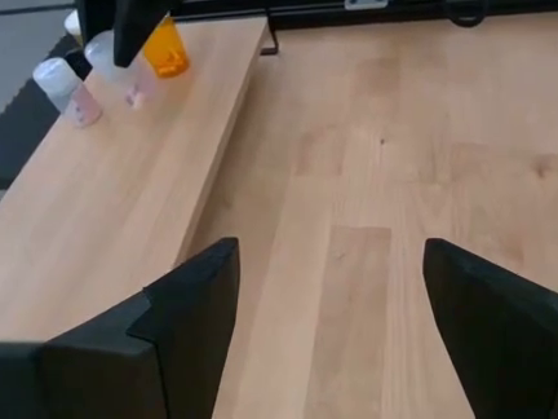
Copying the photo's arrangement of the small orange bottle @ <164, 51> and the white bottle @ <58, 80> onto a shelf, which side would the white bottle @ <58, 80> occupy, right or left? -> left
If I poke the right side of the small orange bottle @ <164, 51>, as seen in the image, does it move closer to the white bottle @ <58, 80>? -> yes
